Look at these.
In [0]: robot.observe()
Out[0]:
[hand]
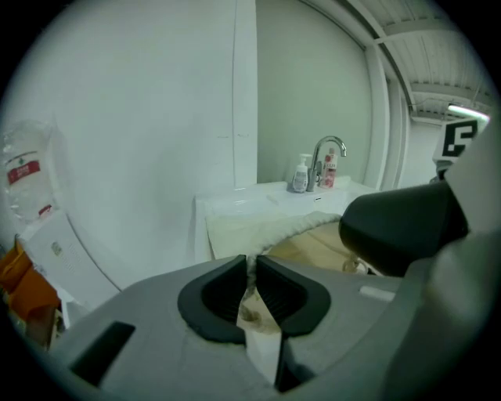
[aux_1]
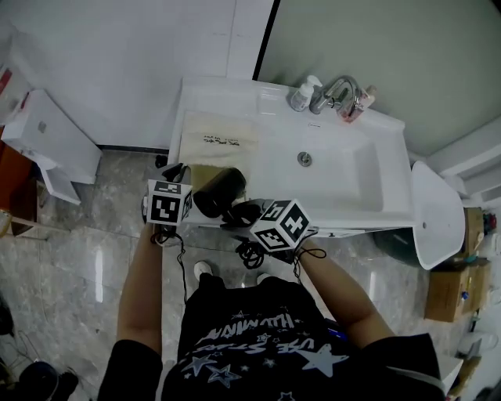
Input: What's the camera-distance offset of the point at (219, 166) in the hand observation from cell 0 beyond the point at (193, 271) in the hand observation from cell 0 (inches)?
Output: Around 13.7in.
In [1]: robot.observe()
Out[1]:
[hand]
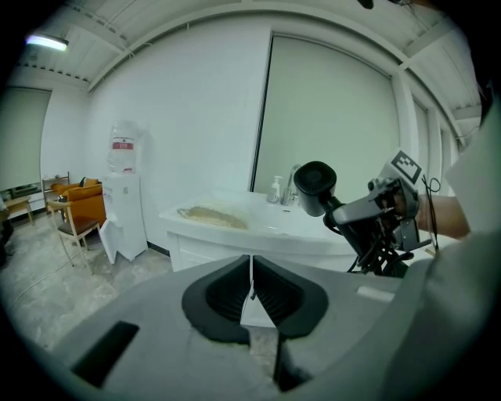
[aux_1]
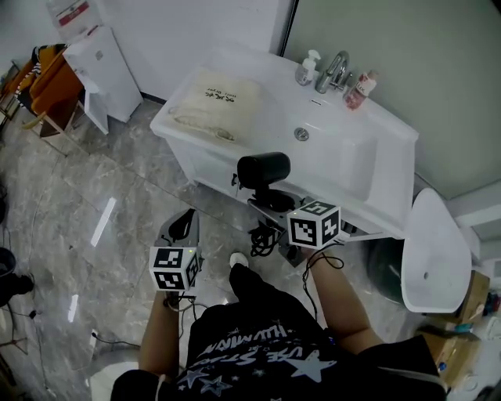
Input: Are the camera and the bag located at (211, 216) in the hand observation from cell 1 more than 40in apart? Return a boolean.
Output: False
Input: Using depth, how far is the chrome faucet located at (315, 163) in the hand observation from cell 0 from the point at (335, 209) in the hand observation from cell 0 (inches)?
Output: Around 11.6in.
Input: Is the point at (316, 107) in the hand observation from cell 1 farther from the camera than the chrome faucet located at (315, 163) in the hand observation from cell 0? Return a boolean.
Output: True
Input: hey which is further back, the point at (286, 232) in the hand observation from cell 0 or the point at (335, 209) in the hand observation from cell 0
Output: The point at (335, 209) in the hand observation from cell 0.
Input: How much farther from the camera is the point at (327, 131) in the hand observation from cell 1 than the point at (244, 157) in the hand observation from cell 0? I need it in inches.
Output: 14.7in.
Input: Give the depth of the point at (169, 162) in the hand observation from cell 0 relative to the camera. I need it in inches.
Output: Around 14.0in.
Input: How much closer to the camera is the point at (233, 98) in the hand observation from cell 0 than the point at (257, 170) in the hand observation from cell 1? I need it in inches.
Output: 23.0in.
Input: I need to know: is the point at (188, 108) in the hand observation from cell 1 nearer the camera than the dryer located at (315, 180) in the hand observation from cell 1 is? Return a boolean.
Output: False
